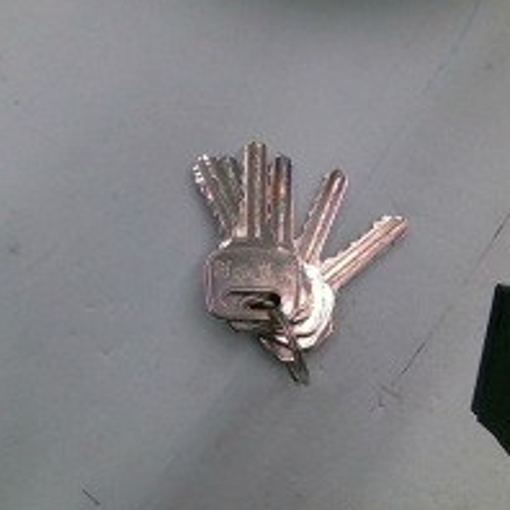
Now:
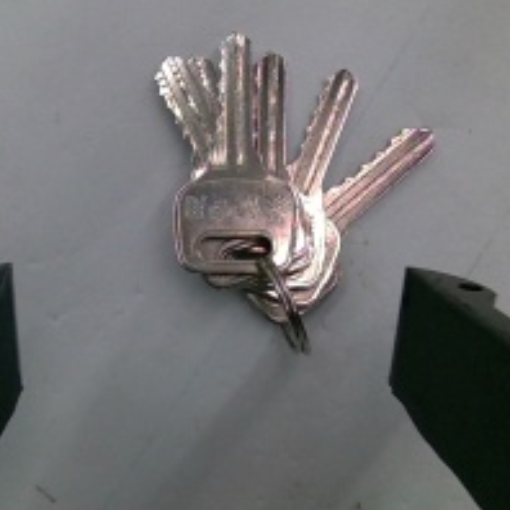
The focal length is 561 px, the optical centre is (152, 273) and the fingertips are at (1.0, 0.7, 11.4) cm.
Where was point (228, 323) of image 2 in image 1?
[244, 361]
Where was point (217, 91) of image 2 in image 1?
[240, 182]
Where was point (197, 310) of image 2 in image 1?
[220, 350]
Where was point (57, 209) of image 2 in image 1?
[111, 267]
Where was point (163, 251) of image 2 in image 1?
[195, 302]
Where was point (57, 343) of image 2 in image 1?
[107, 373]
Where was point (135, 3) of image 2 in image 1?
[178, 114]
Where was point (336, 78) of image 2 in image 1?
[331, 176]
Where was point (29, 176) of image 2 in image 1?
[90, 240]
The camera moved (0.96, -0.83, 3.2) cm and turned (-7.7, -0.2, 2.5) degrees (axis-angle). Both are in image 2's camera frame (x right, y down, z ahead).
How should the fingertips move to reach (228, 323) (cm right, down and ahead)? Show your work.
In image 1: (244, 361)
Lens distortion: small
Corrected for the turn = (244, 361) rotated by (7.7, 0.2, -2.5) degrees = (247, 281)
Parallax in y = 281 − 323 = -42 px
Pixels from centre = 281 − 273 = 8 px
Depth = (focal length × move down − pixels from centre × move ahead) / parallax = (561 × (-0.83) − 8 × 3.2) / (-42) = (-465.63 − 25.6) / (-42) = -491.23 / (-42) = 11.7 cm
Right of the camera = (x − centre x) × depth / focal length = (228 − 152) × 11.7 / 561 = 1.6 cm
Down from the camera = (y − centre y) × depth / focal length = (323 − 273) × 11.7 / 561 = 1.0 cm
From the fingertips = (right, down, depth) − fingertips = (1.6, 1.0, 11.7) − (1.0, 0.7, 11.4) = (0.6, 0.3, 0.3) cm
Between the fingers? yes
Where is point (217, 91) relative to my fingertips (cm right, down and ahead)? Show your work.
In image 1: (240, 182)
Lens distortion: small
Corrected for the turn = (240, 182) rotated by (7.7, 0.2, -2.5) degrees = (239, 98)
Parallax in x = 239 − 217 = 22 px
Pixels from centre = 239 − 152 = 87 px
Depth = (focal length × move right − pixels from centre × move ahead) / parallax = (561 × 0.96 − 87 × 3.2) / 22 = (538.56 − 278.4) / 22 = 260.16 / 22 = 11.8 cm
Right of the camera = (x − centre x) × depth / focal length = (217 − 152) × 11.8 / 561 = 1.4 cm
Down from the camera = (y − centre y) × depth / focal length = (91 − 273) × 11.8 / 561 = -3.8 cm
From the fingertips = (right, down, depth) − fingertips = (1.4, -3.8, 11.8) − (1.0, 0.7, 11.4) = (0.4, -4.5, 0.4) cm
Between the fingers? no
